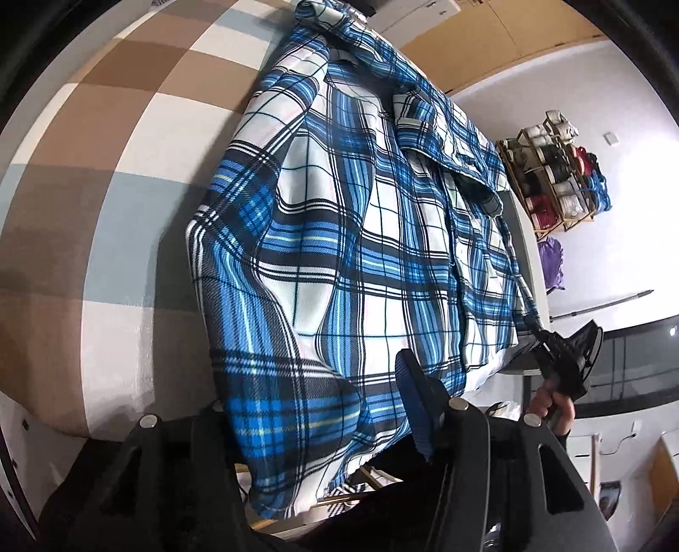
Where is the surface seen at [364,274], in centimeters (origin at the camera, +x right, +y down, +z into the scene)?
(2.1, -1.3, 20.2)

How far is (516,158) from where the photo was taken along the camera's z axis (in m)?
1.204

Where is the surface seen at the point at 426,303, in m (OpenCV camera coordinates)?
(0.087, 0.011, 0.244)

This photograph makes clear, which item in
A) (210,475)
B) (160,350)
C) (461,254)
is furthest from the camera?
(461,254)

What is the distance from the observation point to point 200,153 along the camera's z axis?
0.445 ft

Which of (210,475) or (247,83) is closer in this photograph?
(210,475)

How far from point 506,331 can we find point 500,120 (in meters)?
2.008

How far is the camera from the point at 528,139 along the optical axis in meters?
1.096

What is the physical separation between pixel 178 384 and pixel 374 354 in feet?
0.454

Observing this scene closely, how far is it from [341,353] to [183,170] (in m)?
0.159

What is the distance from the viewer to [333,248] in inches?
6.70

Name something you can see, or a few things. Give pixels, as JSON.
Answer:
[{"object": "checked bedcover", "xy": [127, 128]}]

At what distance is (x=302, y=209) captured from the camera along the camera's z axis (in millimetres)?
172

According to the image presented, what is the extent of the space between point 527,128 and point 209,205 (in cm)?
187.2

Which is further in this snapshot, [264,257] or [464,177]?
[464,177]

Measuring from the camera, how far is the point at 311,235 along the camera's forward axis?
16.8cm

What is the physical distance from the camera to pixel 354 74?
0.842 ft

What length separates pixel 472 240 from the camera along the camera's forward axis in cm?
35.3
